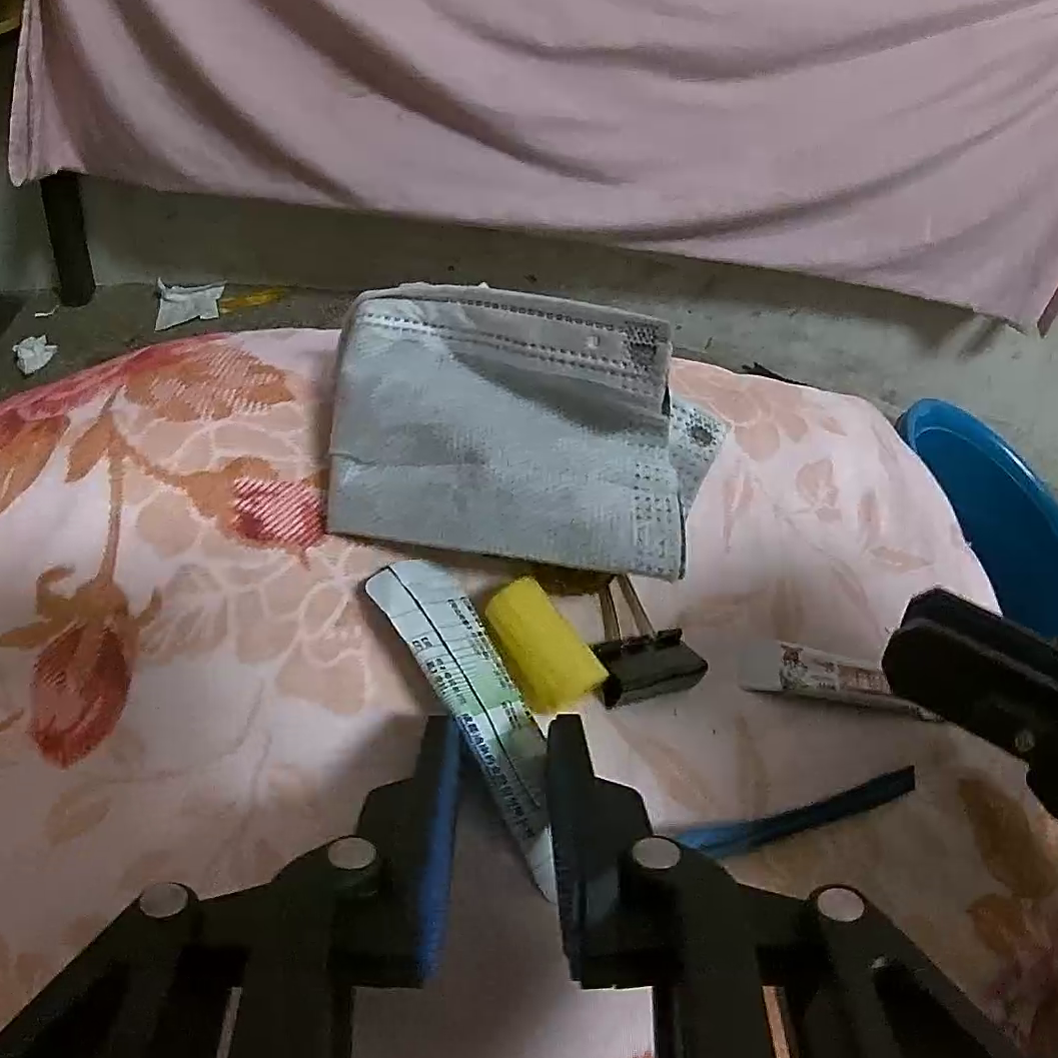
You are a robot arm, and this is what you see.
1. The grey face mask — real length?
The physical length of the grey face mask comes to roughly 0.09 meters.
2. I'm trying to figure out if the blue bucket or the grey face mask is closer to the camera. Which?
Out of the blue bucket and the grey face mask, closest to the camera is the grey face mask.
